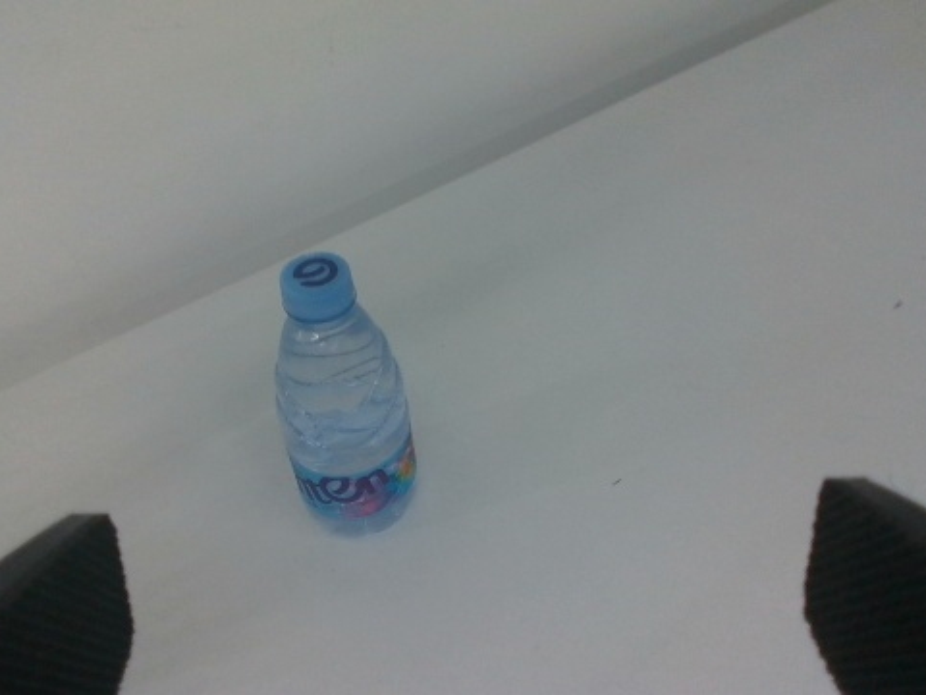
[request] How far should the hand move laterally to line up with the bottle at column 344, row 417? Use centimeters. Return JSON. Positive means right.
[reply] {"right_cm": -4.4}
[request] Camera-to-bottle at column 344, row 417 range? Use centimeters. Return JSON.
[reply] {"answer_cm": 40.7}
